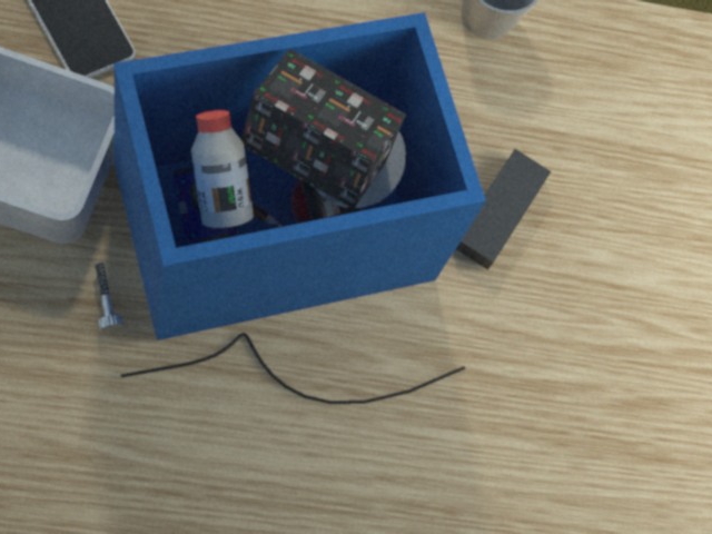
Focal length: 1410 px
If I'm looking through this camera, how far away is the bolt at 107,305?
1. 1.41 m
2. 3.63 m
3. 2.26 m
Answer:
1
Which is closer to where the photo was taken from, pixel 348,137 or the block at 503,208?
1. pixel 348,137
2. the block at 503,208
Answer:
1
From the camera, how far is the bottle at 220,171?
1. 1.29 m
2. 2.41 m
Answer:
1
What is the depth value of pixel 287,299?
1. 4.92 m
2. 2.64 m
3. 1.42 m
4. 9.17 m
Answer:
3
What distance separates pixel 656,389 from the camera?
1. 1.49 m
2. 0.70 m
Answer:
1
